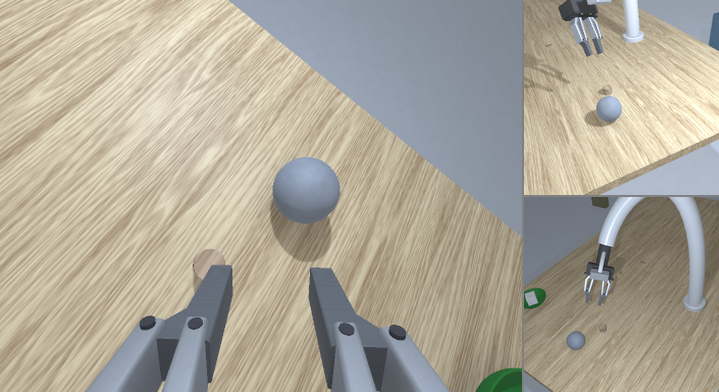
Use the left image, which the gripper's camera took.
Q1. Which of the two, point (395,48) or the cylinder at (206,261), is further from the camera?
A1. Point (395,48)

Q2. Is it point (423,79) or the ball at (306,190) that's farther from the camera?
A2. Point (423,79)

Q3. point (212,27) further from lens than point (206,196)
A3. Yep

